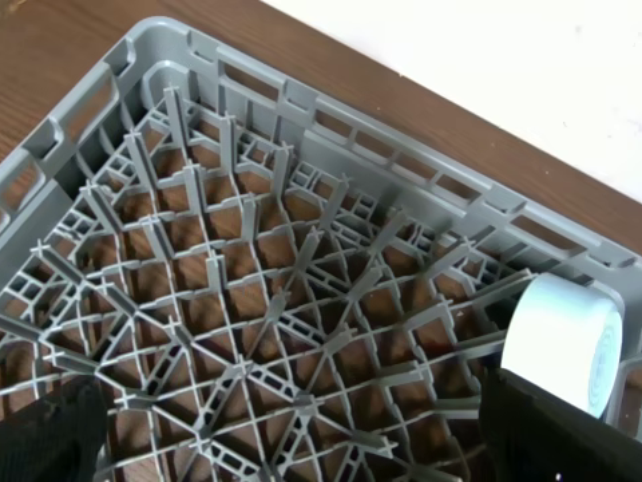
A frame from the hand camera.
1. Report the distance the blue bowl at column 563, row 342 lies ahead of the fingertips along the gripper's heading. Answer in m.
0.166 metres
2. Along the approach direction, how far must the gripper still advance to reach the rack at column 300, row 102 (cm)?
32.4 centimetres
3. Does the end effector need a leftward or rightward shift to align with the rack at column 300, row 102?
Right
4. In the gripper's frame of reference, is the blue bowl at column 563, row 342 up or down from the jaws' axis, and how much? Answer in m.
Down: 0.120 metres
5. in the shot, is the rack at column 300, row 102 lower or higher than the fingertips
Higher
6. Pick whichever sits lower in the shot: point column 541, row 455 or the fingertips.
Point column 541, row 455
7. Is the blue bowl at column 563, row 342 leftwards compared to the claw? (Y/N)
N
